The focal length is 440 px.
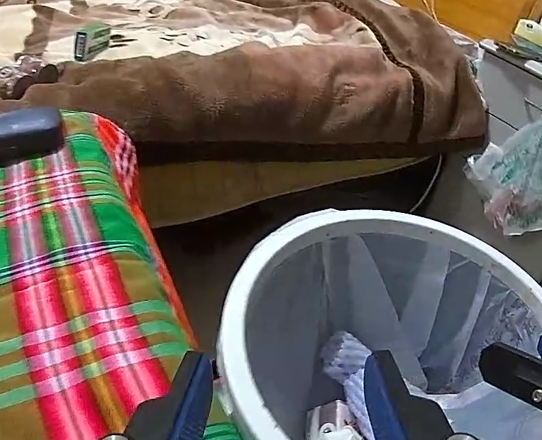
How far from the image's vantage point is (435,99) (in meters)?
0.884

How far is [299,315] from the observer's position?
1.011 ft

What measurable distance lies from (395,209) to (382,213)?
742 mm

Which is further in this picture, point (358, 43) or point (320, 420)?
point (358, 43)

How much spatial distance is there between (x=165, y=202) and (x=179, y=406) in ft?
2.037

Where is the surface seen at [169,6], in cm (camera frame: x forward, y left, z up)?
(115.2, 30.2, 62.8)

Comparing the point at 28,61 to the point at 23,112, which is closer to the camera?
the point at 23,112

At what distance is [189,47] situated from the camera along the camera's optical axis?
2.742 feet

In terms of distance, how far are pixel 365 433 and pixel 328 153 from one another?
0.603 m

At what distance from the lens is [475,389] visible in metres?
0.320

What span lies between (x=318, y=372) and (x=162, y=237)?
0.625 metres

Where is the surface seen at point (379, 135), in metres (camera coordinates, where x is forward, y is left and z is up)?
(0.846, -0.215, 0.171)

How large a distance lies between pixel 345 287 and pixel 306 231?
70 mm

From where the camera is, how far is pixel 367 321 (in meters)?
0.359

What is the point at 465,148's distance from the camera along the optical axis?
945 mm

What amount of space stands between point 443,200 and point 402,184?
0.534 ft

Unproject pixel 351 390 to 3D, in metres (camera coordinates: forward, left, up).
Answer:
(0.298, -0.058, -0.124)

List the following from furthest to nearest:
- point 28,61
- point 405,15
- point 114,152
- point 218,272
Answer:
point 405,15 → point 218,272 → point 28,61 → point 114,152

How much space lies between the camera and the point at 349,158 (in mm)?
849

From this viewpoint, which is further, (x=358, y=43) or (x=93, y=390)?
(x=358, y=43)

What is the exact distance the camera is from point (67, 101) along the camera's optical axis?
561mm

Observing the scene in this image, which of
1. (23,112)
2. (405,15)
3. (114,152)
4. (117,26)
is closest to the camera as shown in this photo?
(23,112)

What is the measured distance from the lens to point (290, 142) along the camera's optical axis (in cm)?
75.0
